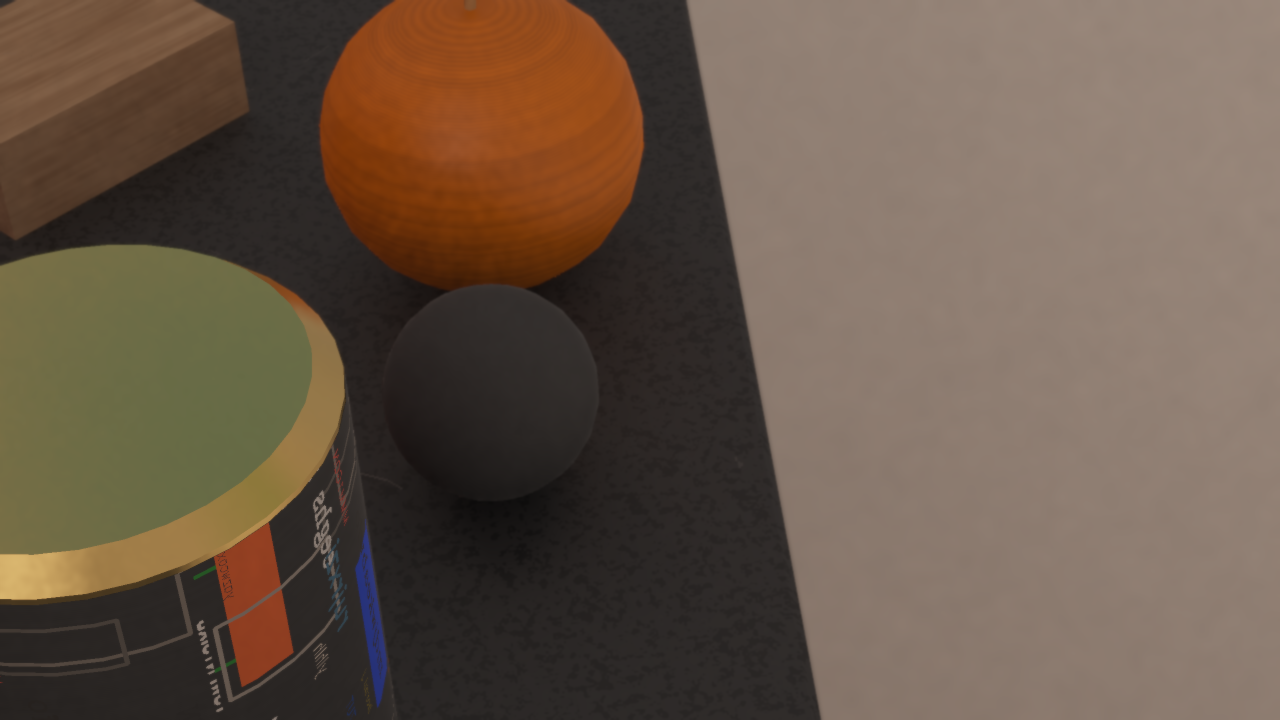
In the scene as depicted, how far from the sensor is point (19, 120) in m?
0.517

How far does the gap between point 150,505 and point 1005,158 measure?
149.1cm

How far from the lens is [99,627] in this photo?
11.39 inches

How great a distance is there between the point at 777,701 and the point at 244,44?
265 mm

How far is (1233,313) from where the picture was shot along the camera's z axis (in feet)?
5.173

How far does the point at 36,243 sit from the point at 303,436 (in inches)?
9.57

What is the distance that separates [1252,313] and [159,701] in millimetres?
1370

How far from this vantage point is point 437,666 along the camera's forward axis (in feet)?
1.368

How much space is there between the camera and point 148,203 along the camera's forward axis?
0.535 m

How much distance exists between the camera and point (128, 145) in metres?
0.539

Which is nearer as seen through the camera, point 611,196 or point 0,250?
point 611,196

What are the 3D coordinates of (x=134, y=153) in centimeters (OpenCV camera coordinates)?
(-12.2, -5.0, 54.1)

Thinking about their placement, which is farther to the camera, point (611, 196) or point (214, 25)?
point (214, 25)

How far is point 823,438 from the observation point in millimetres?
1489

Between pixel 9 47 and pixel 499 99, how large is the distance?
0.150m

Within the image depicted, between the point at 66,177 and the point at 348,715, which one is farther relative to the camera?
the point at 66,177

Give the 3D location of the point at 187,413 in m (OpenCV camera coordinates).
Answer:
(-0.062, 0.007, 0.306)

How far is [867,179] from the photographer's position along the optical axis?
5.630 feet

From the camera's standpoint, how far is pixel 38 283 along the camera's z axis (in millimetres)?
329

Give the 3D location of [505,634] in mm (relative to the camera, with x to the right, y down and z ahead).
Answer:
(-25, 52, 423)

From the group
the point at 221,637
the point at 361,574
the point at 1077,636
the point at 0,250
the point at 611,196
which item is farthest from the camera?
the point at 1077,636

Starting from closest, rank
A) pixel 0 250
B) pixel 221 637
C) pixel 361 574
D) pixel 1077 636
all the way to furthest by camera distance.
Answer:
pixel 221 637
pixel 361 574
pixel 0 250
pixel 1077 636

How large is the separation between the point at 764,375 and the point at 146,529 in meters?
1.262
